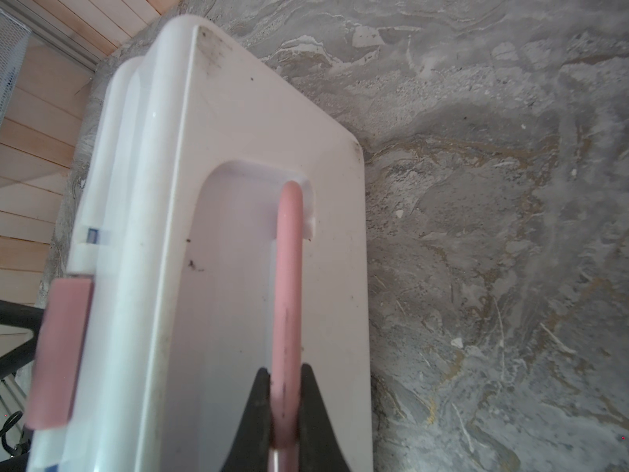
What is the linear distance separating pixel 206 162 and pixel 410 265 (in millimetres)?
158

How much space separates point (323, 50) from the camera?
270mm

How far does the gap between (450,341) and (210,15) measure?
0.495m

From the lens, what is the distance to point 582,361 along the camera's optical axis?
0.518 feet

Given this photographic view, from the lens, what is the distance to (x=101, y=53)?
1.953 ft

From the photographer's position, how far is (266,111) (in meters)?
0.111

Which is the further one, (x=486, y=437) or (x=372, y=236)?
(x=372, y=236)

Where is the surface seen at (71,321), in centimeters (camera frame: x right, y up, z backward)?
(-9.1, -3.0, -8.7)

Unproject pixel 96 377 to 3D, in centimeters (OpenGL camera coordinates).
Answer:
(-6.7, -4.1, -7.2)

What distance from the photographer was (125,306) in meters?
0.072

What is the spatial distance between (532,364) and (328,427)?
0.492ft

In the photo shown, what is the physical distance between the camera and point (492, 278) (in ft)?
0.587

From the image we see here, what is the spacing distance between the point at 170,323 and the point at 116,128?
0.286 feet

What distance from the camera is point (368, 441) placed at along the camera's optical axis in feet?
0.543

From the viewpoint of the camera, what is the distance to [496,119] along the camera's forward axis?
194 millimetres

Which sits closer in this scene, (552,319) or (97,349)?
(97,349)

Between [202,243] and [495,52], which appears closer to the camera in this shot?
[202,243]

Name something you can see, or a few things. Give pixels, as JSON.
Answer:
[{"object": "pink handle", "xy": [289, 266]}]
